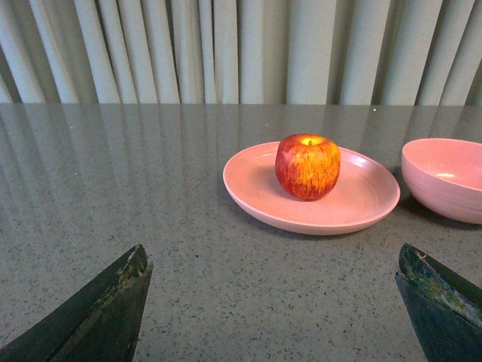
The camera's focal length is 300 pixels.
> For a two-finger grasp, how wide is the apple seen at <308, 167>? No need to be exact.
7 cm.
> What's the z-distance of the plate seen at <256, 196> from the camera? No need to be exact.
34 cm.
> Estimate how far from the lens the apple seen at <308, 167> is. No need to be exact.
30 cm.
